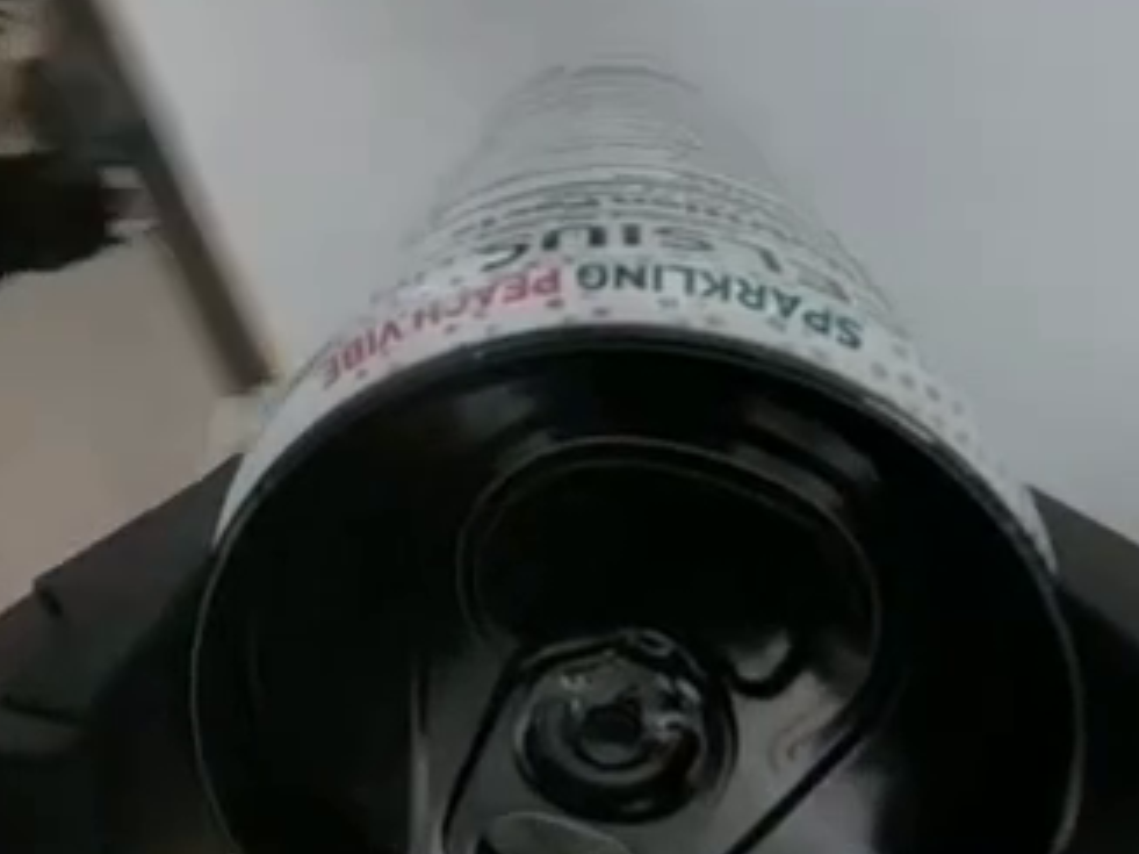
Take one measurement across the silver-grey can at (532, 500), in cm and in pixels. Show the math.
True span ≈ 5.0 cm
Endpoints: (228, 500), (1015, 500)
Span in the image = 1015 - 228 = 787 px
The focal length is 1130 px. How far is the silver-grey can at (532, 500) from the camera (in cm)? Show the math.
Depth = focal length * true span / span in the image = 1130 * 5.0 / 787 = 7.2 cm
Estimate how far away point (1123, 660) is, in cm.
6.6
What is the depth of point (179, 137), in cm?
30.0
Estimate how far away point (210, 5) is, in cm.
28.5
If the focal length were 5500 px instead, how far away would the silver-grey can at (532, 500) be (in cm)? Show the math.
Depth = focal length * true span / span in the image = 5500 * 5.0 / 787 = 34.9 cm
